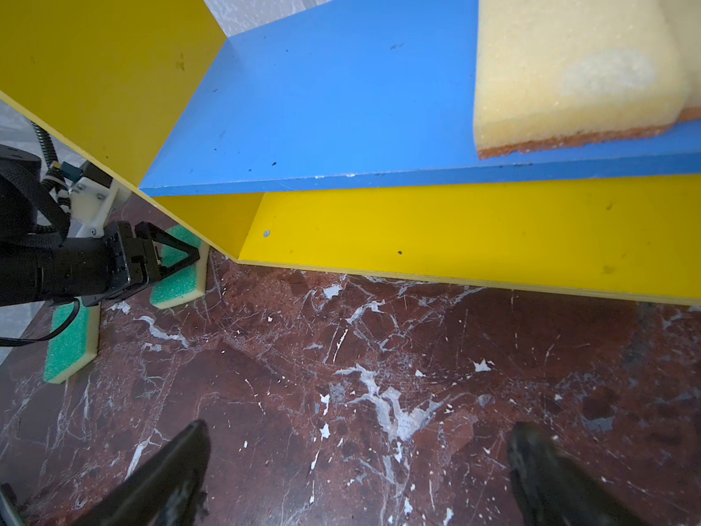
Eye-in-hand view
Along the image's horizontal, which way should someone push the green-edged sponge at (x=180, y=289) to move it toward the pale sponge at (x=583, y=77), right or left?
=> right
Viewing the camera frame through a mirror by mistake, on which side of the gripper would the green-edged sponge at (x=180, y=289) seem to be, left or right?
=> right
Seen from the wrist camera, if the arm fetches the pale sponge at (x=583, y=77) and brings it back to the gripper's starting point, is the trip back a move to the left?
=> yes
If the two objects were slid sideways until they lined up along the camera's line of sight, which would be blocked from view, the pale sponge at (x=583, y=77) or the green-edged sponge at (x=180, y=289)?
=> the green-edged sponge
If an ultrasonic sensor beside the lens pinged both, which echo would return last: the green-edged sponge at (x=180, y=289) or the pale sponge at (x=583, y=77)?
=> the green-edged sponge
